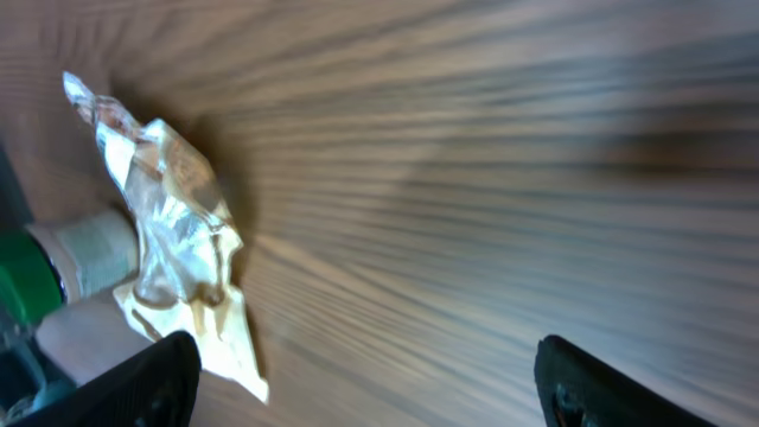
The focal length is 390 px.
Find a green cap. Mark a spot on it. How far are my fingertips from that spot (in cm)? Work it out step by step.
Where the fingertips would meet: pixel (375, 353), depth: about 9.5 cm
Green cap: pixel (30, 291), depth: about 26.1 cm
Ahead = object depth - fingertip depth = 26.1 - 9.5 = 16.6 cm
Right of the fingertips: about -23.6 cm
Down from the fingertips: about 1.9 cm
Straight-line distance = sqrt(ahead^2 + right^2 + down^2) = sqrt(16.6^2 + (-23.6)^2 + 1.9^2) = 28.9 cm
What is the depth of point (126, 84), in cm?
24.8
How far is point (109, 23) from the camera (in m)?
0.234
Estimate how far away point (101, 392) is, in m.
0.061
